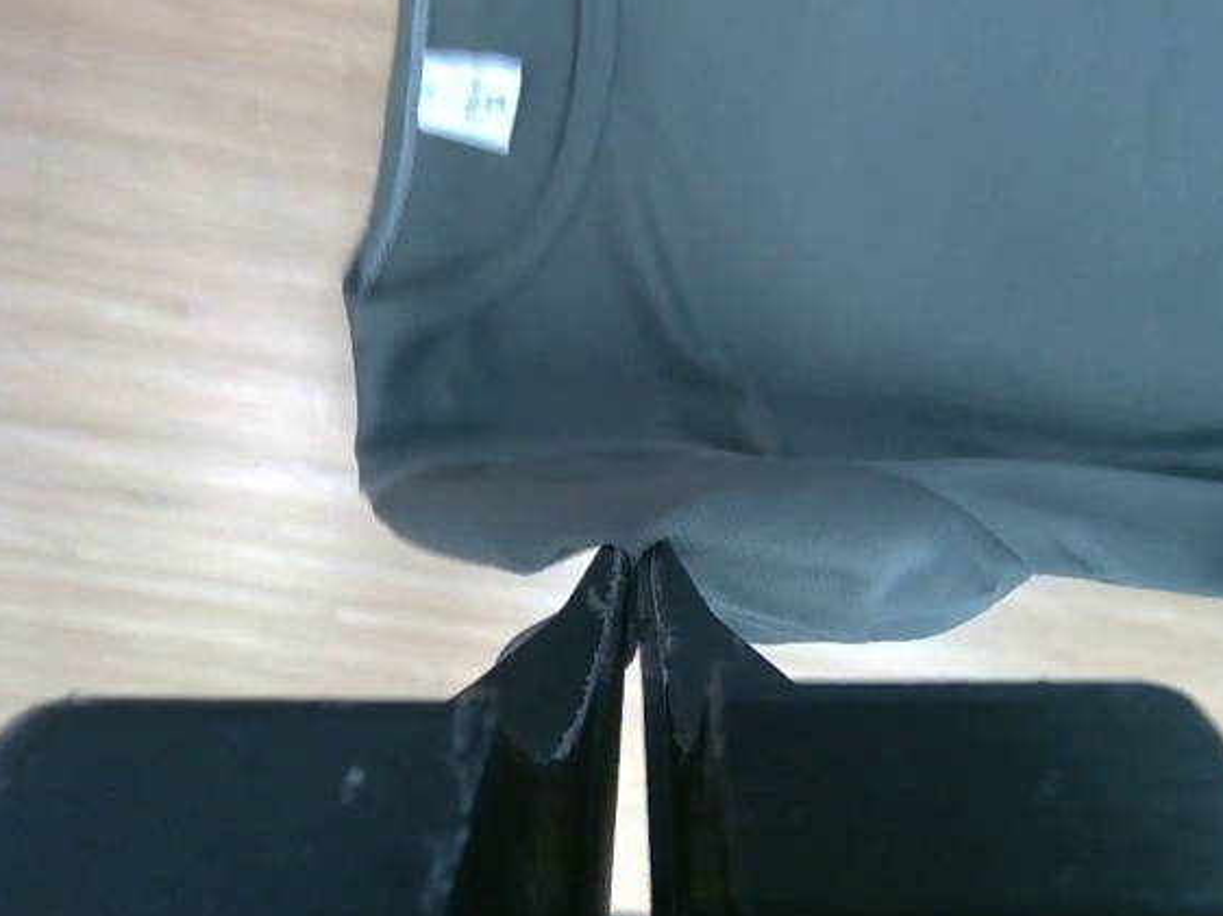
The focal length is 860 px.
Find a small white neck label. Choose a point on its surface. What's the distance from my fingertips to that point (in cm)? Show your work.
Where the fingertips would meet: pixel (637, 562), depth ~ 14.9 cm
Small white neck label: pixel (468, 92), depth ~ 27.3 cm
Ahead = object depth - fingertip depth = 27.3 - 14.9 = 12.4 cm
Right of the fingertips ~ -5.7 cm
Down from the fingertips ~ -13.5 cm
Total distance = sqrt(ahead**2 + right**2 + down**2) = sqrt(12.4**2 + (-5.7)**2 + (-13.5)**2) = 19.2 cm
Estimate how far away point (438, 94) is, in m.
0.272
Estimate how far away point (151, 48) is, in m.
0.266
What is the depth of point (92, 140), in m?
0.271
